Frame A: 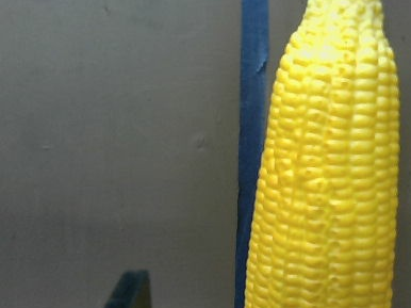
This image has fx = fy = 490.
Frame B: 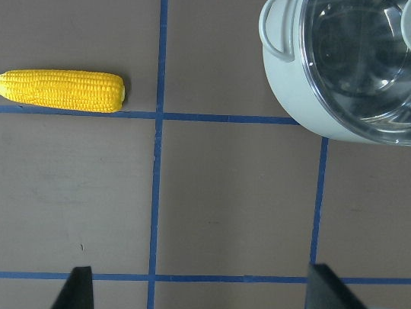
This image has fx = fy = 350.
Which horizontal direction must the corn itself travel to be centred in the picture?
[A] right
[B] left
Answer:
[A]
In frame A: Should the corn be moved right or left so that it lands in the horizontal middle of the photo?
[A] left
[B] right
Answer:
[A]
